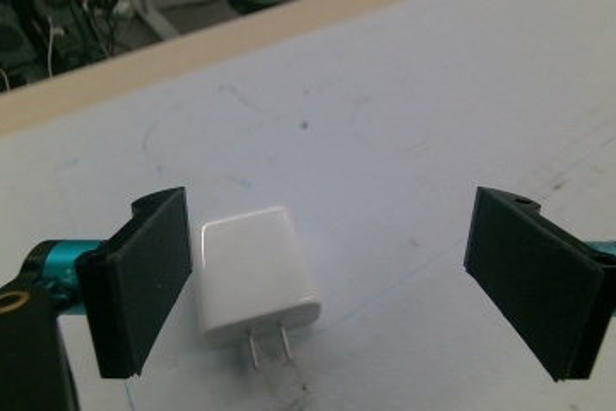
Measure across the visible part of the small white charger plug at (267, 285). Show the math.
Physical size ≈ 4.4 cm
Edge pixels: (198, 302), (310, 276)
Size in the image = √((310 − 198)² + (302 − 276)²) = 115 px
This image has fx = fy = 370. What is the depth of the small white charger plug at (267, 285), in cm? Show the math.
Depth = focal length × physical size ÷ size in the image = 370 × 4.4 ÷ 115 = 14.2 cm
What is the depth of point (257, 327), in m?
0.14
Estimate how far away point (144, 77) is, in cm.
26.6
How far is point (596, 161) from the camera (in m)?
0.22
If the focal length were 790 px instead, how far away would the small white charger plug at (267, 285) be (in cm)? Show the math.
Depth = focal length × physical size ÷ size in the image = 790 × 4.4 ÷ 115 = 30.2 cm
